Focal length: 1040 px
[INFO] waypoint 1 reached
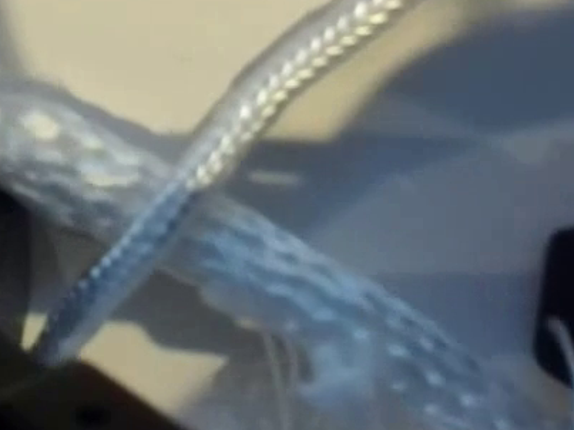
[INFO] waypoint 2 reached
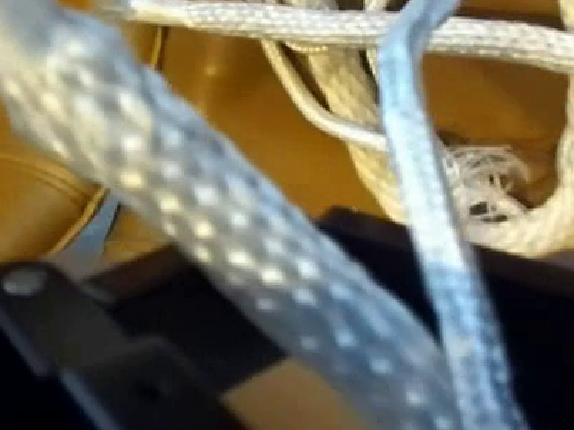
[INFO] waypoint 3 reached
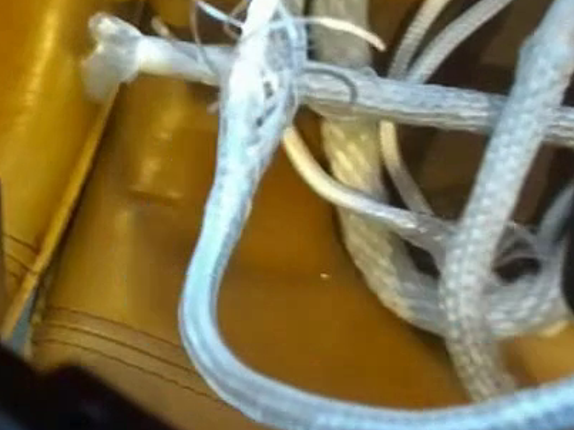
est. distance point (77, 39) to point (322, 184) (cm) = 9.9
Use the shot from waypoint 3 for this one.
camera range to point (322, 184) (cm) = 37.0
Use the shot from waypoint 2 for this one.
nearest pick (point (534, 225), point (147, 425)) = point (147, 425)
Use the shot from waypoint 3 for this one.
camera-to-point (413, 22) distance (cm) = 35.5
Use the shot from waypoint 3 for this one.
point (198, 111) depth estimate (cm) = 36.2
